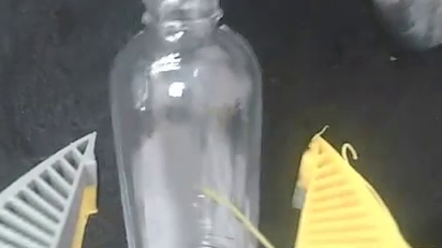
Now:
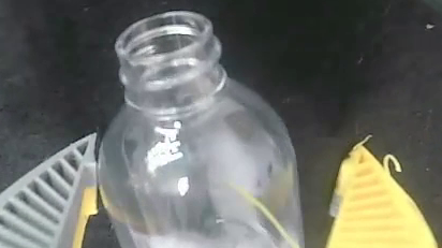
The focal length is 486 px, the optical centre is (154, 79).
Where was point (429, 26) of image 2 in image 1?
[393, 58]
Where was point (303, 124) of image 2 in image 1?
[277, 107]
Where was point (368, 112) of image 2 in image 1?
[330, 113]
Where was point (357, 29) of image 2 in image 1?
[339, 40]
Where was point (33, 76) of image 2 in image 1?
out of view
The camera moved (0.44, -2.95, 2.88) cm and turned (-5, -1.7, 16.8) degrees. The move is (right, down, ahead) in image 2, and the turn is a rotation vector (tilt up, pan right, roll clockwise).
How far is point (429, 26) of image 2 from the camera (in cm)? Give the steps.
Match in image 1: (393, 58)
Lens distortion: small
Corrected for the turn = (393, 58) rotated by (5, 1.7, -16.8) degrees = (391, -57)
Disparity in y = -57 − 26 = -83 px
Pixels from centre = -57 − 79 = -136 px
Depth = (focal length × move down − pixels from centre × move ahead) ÷ disparity = (486 × (-2.95) − (-136) × 2.88) ÷ (-83) = (-1433.7 − (-391.68)) ÷ (-83) = -1042.02 ÷ (-83) = 12.6 cm
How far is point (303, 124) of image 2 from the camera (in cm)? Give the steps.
Match in image 1: (277, 107)
Lens distortion: small
Corrected for the turn = (277, 107) rotated by (5, 1.7, -16.8) degrees = (289, 26)
Disparity in y = 26 − 124 = -98 px
Pixels from centre = 26 − 79 = -53 px
Depth = (focal length × move down − pixels from centre × move ahead) ÷ disparity = (486 × (-2.95) − (-53) × 2.88) ÷ (-98) = (-1433.7 − (-152.64)) ÷ (-98) = -1281.06 ÷ (-98) = 13.1 cm
